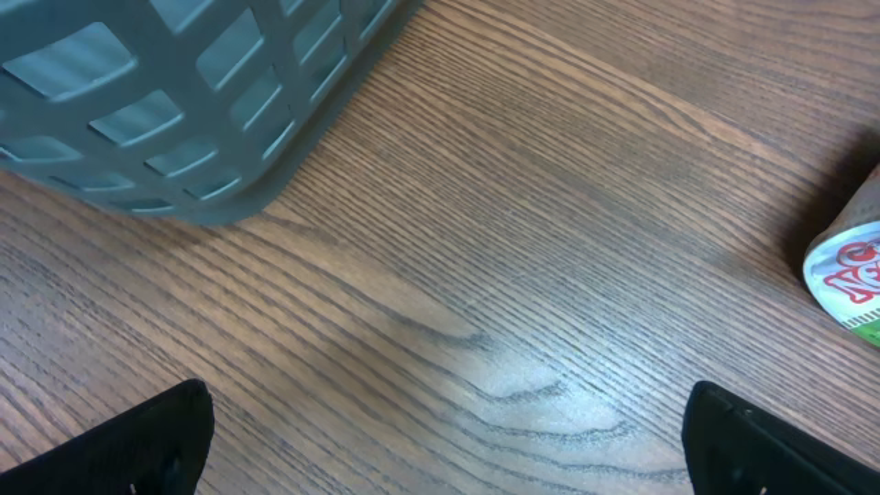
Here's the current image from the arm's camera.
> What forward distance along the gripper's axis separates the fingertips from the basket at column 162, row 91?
Still 4.7 centimeters.
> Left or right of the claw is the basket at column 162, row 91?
For the basket at column 162, row 91, it's left.
